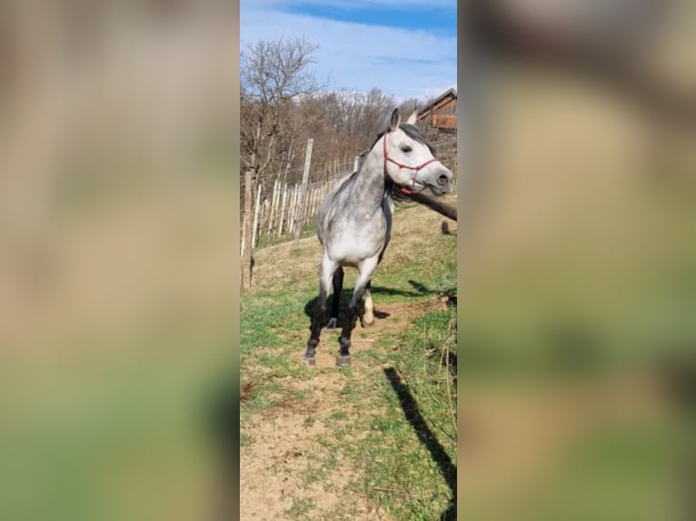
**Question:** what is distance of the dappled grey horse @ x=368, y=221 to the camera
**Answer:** 4.94 m

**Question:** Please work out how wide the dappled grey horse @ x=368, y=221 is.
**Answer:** 0.55 m

